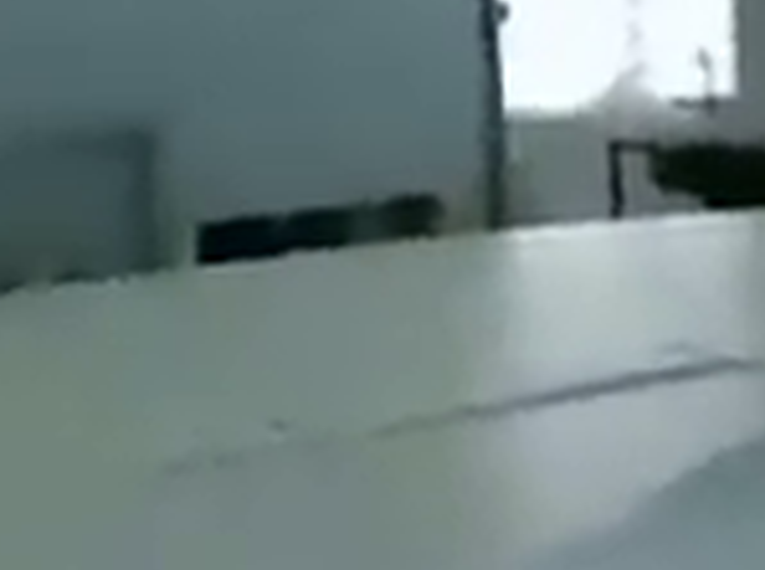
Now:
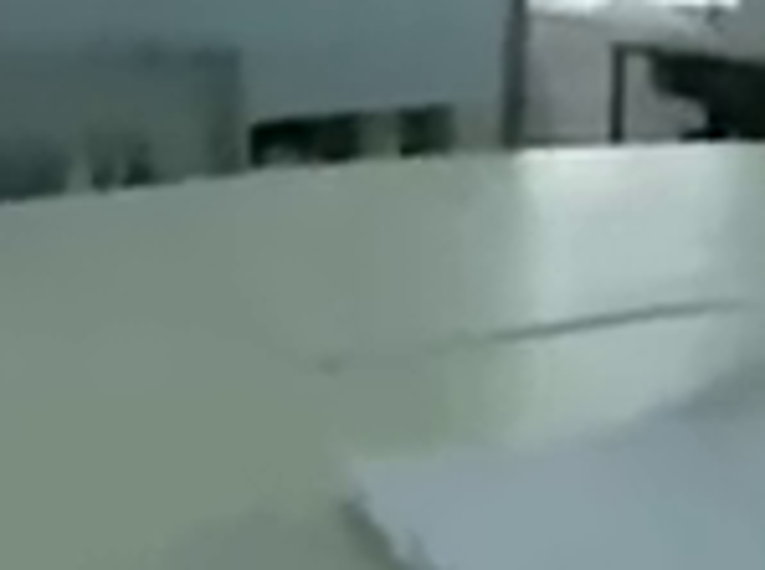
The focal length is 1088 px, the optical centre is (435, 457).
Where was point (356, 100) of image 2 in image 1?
[319, 196]
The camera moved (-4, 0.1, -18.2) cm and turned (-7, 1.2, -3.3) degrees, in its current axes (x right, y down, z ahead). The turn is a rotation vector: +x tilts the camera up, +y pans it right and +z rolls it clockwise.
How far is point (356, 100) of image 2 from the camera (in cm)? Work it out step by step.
Match in image 1: (319, 196)
Lens distortion: too large to triangulate
Estimated depth ≈ 149.9 cm
